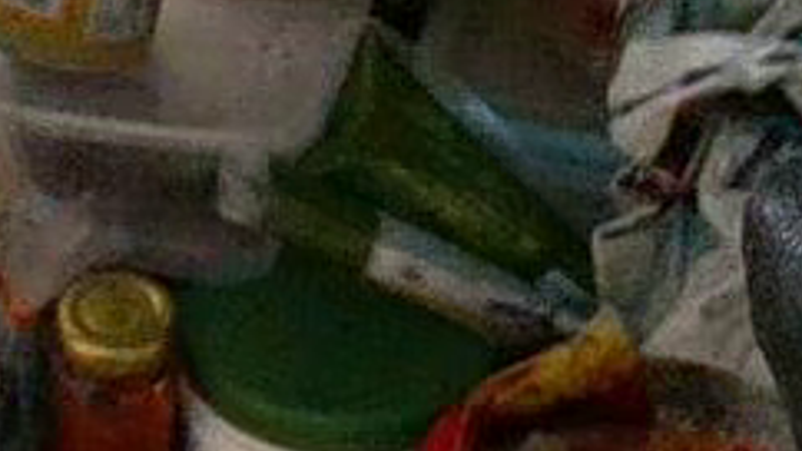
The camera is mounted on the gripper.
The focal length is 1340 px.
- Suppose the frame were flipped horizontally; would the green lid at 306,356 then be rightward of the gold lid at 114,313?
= no
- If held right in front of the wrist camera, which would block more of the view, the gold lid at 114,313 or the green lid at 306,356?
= the green lid
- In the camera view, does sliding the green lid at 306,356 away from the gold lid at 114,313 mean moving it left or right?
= right
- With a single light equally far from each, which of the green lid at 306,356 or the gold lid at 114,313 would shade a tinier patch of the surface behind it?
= the gold lid
